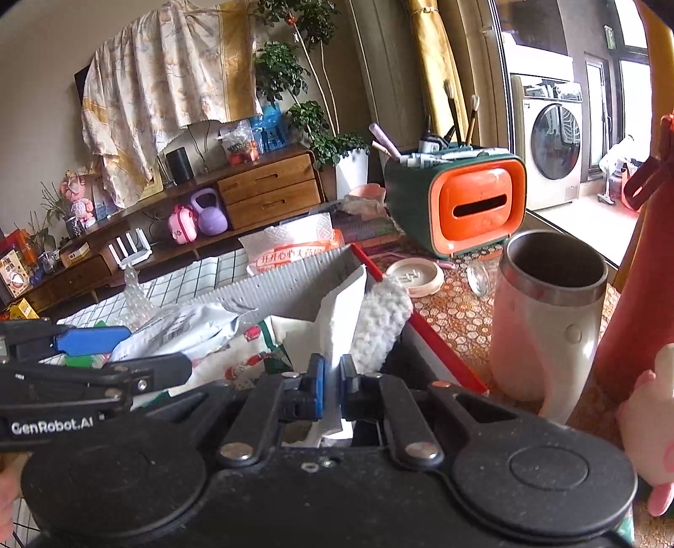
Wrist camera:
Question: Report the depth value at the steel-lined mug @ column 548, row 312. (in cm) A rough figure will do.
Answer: 16 centimeters

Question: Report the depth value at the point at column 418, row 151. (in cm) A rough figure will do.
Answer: 41 centimeters

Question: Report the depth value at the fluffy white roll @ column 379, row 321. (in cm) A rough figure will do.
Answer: 19 centimeters

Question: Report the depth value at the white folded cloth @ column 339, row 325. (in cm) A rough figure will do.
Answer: 15 centimeters

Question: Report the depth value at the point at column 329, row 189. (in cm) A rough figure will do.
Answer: 160 centimeters

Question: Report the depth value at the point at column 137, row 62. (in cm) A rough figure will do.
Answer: 112 centimeters

